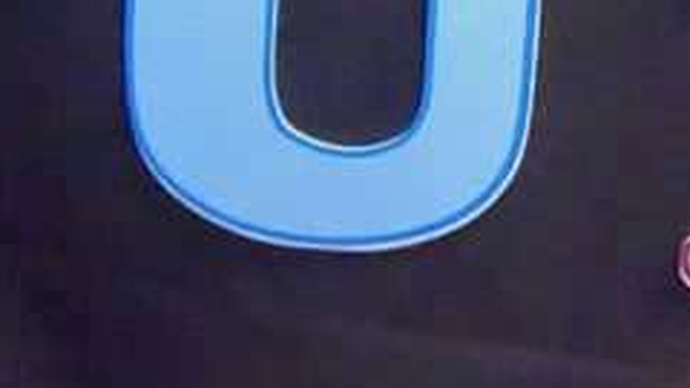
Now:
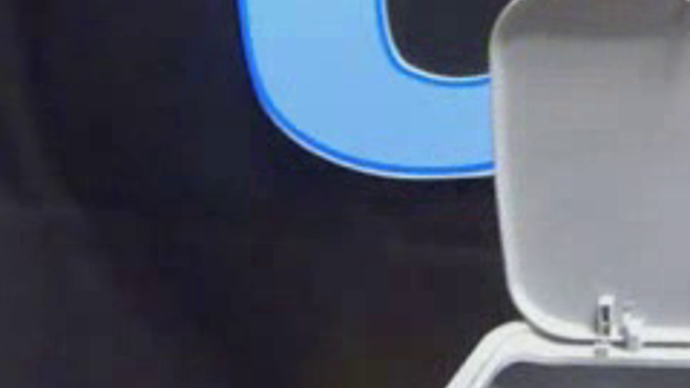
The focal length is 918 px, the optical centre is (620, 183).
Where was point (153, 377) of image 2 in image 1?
out of view
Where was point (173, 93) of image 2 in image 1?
[55, 125]
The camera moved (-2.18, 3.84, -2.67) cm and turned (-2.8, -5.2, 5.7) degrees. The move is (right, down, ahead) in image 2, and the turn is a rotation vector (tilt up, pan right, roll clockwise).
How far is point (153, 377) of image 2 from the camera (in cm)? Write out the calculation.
Match in image 1: out of view, so can't triangulate
Depth by eye ≈ 74.2 cm
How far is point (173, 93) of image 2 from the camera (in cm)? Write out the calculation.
Match in image 1: (55, 125)
Lens distortion: too large to triangulate
Depth by eye ≈ 64.2 cm
